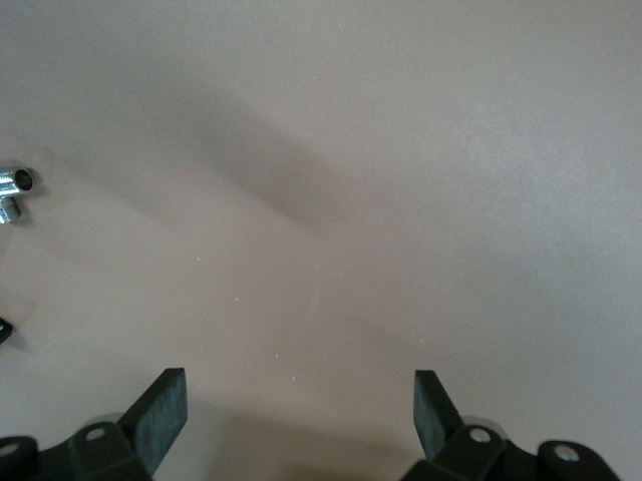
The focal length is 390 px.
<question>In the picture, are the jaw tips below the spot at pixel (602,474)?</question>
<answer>no</answer>
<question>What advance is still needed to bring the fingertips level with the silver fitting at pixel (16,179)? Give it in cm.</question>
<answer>10.3</answer>
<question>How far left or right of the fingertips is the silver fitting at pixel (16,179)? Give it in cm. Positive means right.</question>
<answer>-19.6</answer>
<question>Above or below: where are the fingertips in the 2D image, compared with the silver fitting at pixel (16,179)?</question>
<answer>below</answer>
